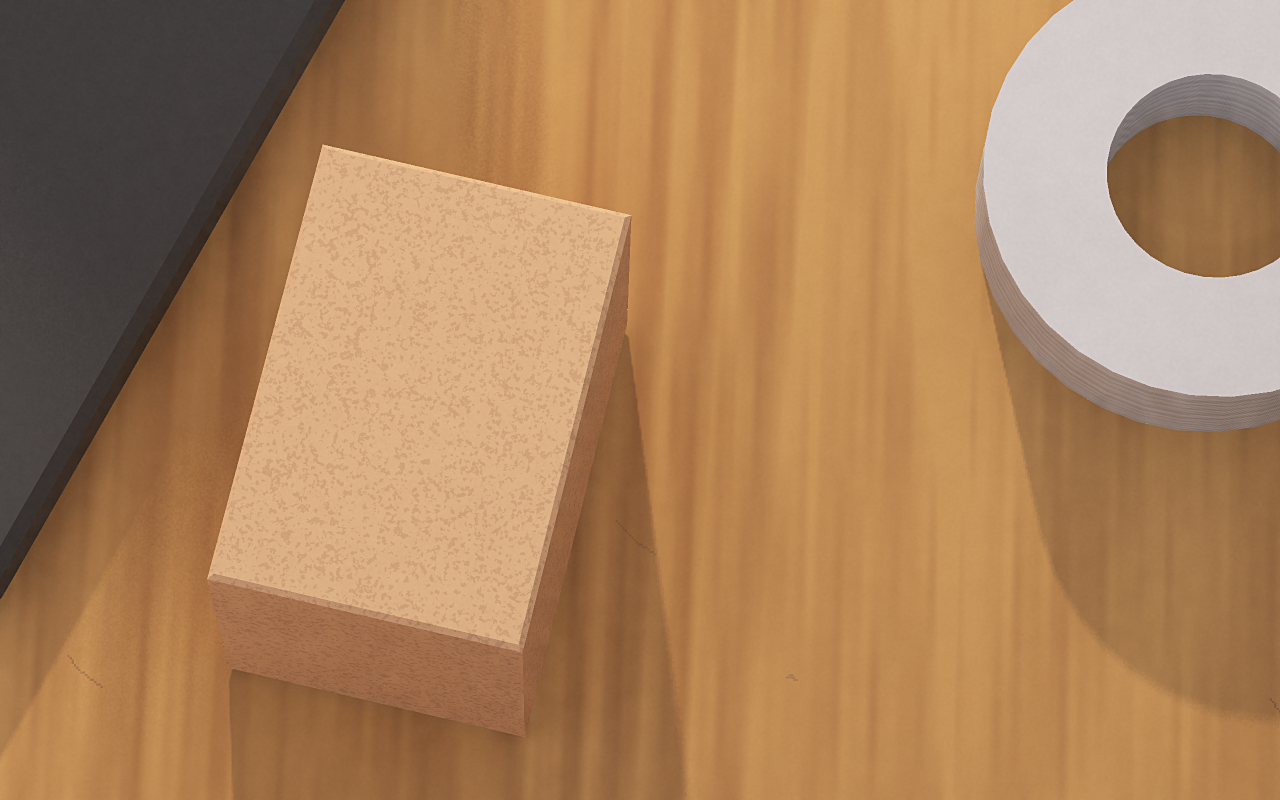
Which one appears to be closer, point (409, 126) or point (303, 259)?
point (303, 259)

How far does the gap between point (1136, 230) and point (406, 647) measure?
13.9cm

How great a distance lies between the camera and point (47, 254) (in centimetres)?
85.5

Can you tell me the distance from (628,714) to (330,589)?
69mm

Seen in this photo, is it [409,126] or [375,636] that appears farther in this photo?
[409,126]

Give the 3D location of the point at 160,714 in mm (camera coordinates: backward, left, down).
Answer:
(-848, 71, 47)

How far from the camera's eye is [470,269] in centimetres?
81.1

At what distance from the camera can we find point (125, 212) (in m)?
0.857

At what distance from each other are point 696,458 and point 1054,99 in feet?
0.249

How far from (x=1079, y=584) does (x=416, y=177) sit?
121 millimetres

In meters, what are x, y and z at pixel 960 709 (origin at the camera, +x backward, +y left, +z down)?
(-0.850, -0.048, 0.046)

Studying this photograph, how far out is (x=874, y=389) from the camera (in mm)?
864

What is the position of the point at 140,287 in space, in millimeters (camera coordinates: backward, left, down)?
(-854, 75, -17)

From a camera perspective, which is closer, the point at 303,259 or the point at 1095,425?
the point at 303,259

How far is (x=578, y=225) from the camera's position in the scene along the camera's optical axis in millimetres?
813

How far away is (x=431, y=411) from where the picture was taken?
2.641ft

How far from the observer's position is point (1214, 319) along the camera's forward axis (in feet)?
2.781

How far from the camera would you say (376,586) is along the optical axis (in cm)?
79.8

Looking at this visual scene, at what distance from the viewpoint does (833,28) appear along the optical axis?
0.880m

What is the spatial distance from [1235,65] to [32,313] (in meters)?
0.184

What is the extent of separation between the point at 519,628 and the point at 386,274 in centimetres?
5.5
